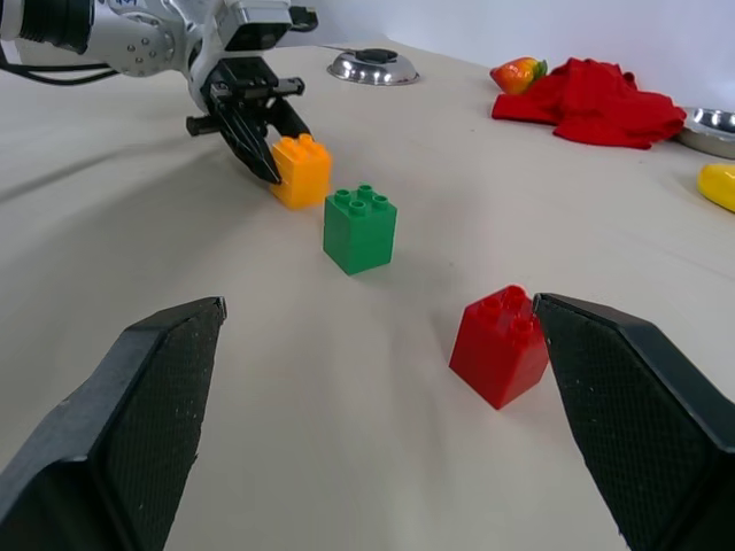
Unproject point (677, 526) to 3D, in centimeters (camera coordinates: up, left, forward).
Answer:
(-3.5, -4.3, 6.1)

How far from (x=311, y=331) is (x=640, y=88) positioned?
676 mm

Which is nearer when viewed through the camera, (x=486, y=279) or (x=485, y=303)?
(x=485, y=303)

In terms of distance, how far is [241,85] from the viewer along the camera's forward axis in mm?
326

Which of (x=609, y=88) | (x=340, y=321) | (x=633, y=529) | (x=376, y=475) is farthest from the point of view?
(x=609, y=88)

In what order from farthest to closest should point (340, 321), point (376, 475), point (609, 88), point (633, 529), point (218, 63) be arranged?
point (609, 88)
point (218, 63)
point (340, 321)
point (376, 475)
point (633, 529)

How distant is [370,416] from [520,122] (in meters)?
0.479

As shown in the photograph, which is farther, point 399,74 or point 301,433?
point 399,74

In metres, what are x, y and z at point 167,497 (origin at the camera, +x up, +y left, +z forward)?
(-0.035, 0.030, 0.069)

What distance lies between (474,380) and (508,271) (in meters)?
0.105

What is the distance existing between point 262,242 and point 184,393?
0.740 ft

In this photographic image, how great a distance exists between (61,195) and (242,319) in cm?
19.6

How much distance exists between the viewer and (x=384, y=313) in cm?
24.9

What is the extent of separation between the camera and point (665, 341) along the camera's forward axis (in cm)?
7.2

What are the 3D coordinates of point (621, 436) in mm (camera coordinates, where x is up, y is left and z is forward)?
(-26, -42, 71)

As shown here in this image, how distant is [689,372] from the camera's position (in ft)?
0.216

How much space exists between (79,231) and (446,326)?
24.0 cm

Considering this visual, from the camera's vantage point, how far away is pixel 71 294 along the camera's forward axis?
0.242m

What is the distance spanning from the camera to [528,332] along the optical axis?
0.181 m

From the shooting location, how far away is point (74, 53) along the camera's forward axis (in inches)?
12.91

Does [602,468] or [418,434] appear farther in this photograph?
[418,434]

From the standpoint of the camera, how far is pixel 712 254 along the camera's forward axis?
322mm

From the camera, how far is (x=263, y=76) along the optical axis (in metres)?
0.343
